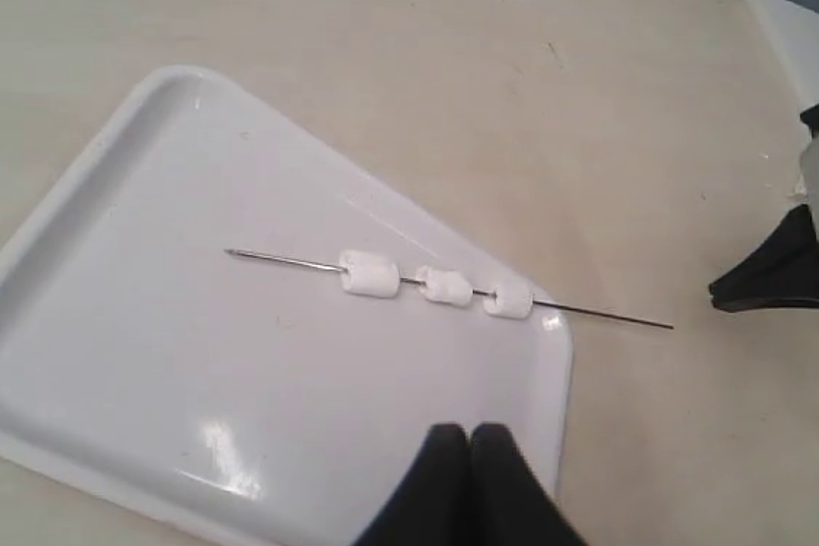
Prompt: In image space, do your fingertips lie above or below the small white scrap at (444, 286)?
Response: below

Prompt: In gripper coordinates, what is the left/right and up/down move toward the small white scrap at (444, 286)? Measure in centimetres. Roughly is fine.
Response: 1 left and 6 down

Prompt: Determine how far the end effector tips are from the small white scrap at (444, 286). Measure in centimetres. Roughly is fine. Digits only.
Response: 26

